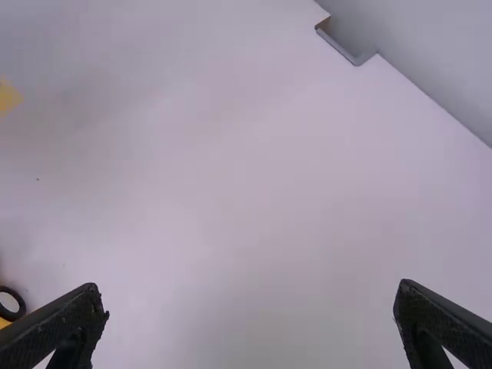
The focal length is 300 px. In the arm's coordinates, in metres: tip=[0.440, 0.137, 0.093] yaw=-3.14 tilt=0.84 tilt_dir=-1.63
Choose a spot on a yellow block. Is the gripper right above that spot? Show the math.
Yellow block: at (11, 98)
Going straight down, the gripper lands at: (237, 305)
Offset right in the image ≈ -0.202 m
Offset up in the image ≈ 0.169 m
Image right, in the arm's axes = (cos(yaw), sin(yaw)) = (cos(-3.14), sin(-3.14)) = (-1.000, -0.002)
Image up, in the arm's axes = (-sin(yaw), cos(yaw)) = (0.002, -1.000)
Move = offset right × image right + offset up × image up = -0.202 × (-1.000, -0.002) + 0.169 × (0.002, -1.000) = (0.202, -0.169) m
Target = tip + move = (0.440, 0.137) + (0.202, -0.169) = (0.642, -0.032) m
Length of the move = √(0.202² + (-0.169)²) = 0.263 m
Lined up (within 0.02 m)? 0.263 ≥ 0.02, so no
